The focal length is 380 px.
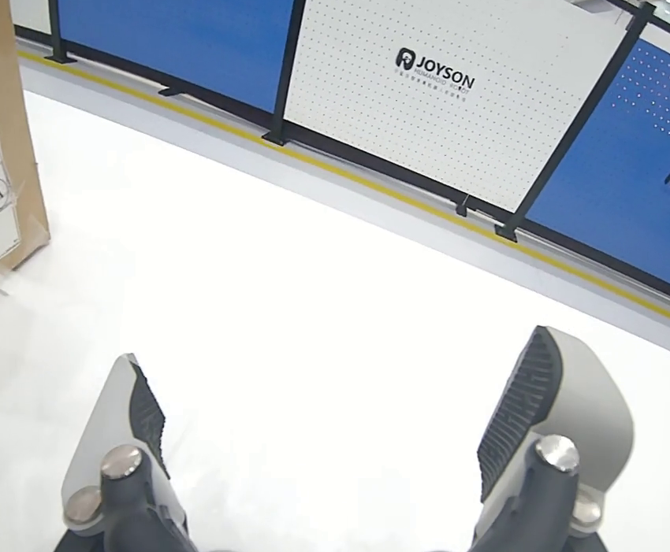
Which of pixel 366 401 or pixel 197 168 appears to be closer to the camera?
pixel 366 401

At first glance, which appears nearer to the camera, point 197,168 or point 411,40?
point 197,168

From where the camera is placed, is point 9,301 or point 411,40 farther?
point 411,40

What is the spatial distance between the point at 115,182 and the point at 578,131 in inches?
70.41

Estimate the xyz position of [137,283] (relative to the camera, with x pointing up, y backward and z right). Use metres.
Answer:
(-0.007, -0.231, -0.119)

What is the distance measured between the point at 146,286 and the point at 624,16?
1886 millimetres

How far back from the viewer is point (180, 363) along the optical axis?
196 millimetres

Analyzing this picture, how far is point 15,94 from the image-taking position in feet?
0.60

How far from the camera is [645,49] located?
136.8 centimetres

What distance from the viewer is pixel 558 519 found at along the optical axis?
5.9 cm

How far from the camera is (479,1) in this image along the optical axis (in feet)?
4.65

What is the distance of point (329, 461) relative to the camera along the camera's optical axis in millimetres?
173

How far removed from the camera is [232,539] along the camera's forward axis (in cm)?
14.0

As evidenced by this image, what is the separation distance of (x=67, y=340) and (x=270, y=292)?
112mm

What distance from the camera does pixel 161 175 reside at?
33.3 cm

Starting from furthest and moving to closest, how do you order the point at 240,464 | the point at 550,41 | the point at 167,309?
the point at 550,41 > the point at 167,309 > the point at 240,464

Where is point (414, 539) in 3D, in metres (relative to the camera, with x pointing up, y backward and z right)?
(-0.117, -0.154, 0.034)

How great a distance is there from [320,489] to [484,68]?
173.1 cm

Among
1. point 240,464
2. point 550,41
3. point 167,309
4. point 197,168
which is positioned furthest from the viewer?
point 550,41

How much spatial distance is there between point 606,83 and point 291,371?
72.19 inches

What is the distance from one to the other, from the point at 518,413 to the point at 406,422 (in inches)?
4.89

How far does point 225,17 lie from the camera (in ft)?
5.74

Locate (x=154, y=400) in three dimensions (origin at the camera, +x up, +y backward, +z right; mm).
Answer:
(-36, -105, -51)
